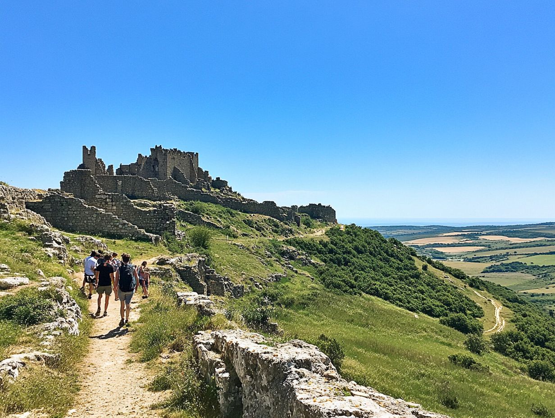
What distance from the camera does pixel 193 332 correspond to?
30.5 feet

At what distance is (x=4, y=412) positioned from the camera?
5129 mm

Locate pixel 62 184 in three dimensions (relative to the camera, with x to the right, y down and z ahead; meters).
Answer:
(-16.71, -1.91, 26.03)

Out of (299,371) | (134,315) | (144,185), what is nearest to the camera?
(299,371)

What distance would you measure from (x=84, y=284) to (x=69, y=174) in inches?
678

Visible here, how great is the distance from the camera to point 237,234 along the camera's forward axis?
42.4 meters

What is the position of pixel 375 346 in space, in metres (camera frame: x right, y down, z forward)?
(6.54, 9.14, 22.22)

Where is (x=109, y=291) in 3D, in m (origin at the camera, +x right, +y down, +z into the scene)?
(-5.72, 2.80, 11.41)

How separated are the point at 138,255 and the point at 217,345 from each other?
46.6 feet

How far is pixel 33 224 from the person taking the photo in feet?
54.0

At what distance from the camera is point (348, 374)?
1326cm

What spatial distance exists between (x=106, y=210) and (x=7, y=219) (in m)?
7.87

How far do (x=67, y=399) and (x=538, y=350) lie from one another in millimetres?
46414

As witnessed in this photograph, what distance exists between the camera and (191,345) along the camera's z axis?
846 centimetres

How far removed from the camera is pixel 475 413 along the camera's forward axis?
1623 cm

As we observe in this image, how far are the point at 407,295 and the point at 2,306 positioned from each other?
44.5 m

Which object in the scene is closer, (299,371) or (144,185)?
(299,371)

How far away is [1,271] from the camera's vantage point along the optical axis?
10.4m

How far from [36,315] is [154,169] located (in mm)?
48743

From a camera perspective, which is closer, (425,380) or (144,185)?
(425,380)

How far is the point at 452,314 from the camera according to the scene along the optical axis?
41.0 m

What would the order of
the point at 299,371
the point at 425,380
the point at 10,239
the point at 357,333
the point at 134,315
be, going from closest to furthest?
1. the point at 299,371
2. the point at 134,315
3. the point at 10,239
4. the point at 425,380
5. the point at 357,333

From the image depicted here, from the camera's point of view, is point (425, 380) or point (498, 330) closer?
point (425, 380)
